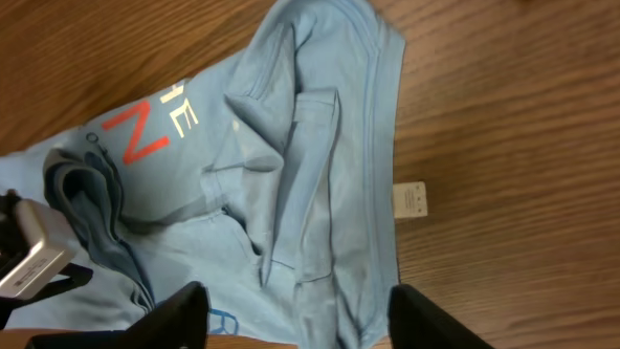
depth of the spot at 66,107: 0.318 m
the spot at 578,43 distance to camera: 0.214 m
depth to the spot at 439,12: 0.229 m
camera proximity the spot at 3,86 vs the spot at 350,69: the spot at 350,69
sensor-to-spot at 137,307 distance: 0.334 m
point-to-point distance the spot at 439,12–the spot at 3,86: 0.413 m
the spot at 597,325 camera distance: 0.243 m
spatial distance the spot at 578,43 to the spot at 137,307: 0.419 m
